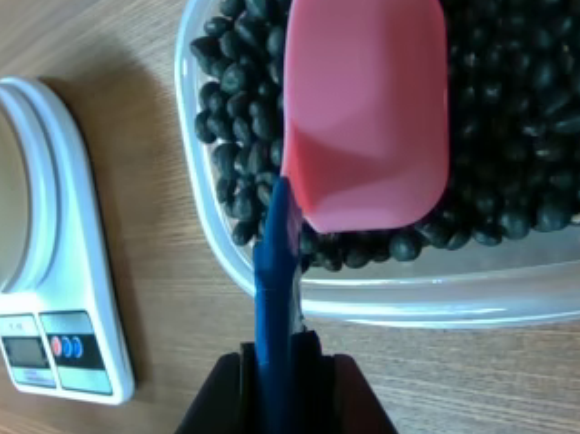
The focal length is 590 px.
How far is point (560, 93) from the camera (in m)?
0.159
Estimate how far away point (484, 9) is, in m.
0.165
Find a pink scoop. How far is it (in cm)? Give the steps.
Pixel: (364, 80)
Opposite edges: (283, 97), (445, 100)
Apparent span = √((445 - 283)² + (100 - 97)²) = 162 px
Real span ≈ 4.0 cm
Depth = focal length · real span / apparent span = 590 · 4.0 / 162 = 14.6 cm
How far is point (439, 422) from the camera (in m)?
0.231
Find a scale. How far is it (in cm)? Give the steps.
Pixel: (53, 305)
Opposite edges: (6, 79), (72, 397)
Apparent span = √((72 - 6)² + (397 - 79)²) = 325 px
Real span ≈ 21.1 cm
Depth = focal length · real span / apparent span = 590 · 21.1 / 325 = 38.3 cm
